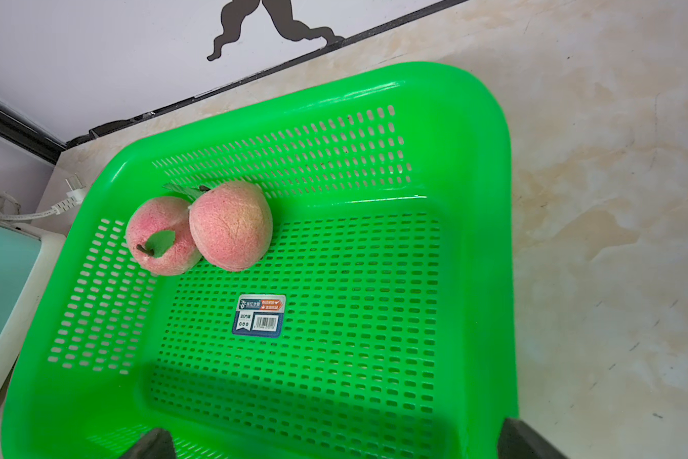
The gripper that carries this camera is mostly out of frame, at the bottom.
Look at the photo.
(1) Operator check: the peach at (160,215) left or right of TCP?
Solution: Should be left.
(2) For alignment with the green basket at (334,426), what lateral step should the arm take?
Solution: Just about 0.2 cm left.
(3) How much reach is still needed along the approach axis to get level with the peach at (160,215)?
Solution: Approximately 24.1 cm.
